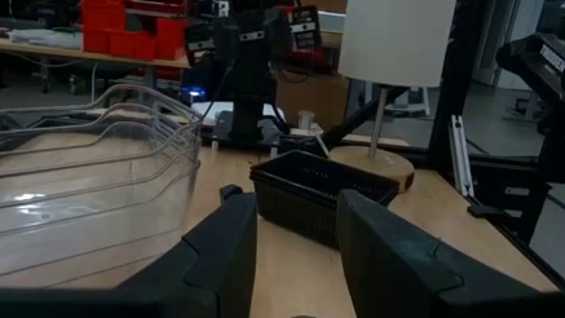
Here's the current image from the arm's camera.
**Question:** Which is closer: the spot at pixel (x=215, y=144), the spot at pixel (x=387, y=233)?
**Answer:** the spot at pixel (x=387, y=233)

**Question:** Estimate the distance between the camera and the spot at pixel (x=53, y=84).
**Answer:** 137.9 in

**Question:** depth check: the spot at pixel (x=407, y=294) vs the spot at pixel (x=154, y=47), which is farther
**Answer:** the spot at pixel (x=154, y=47)

**Question:** Depth reading at the spot at pixel (x=389, y=43)?
**Answer:** 24.3 in

**Question:** Has the spot at pixel (x=303, y=237) got more than 9.4 in of space between it and the camera? Write 1 for yes and 0 for no.
**Answer:** 1

**Question:** How far from the spot at pixel (x=303, y=237) is the spot at pixel (x=53, y=84)?
**Answer:** 144.9 in

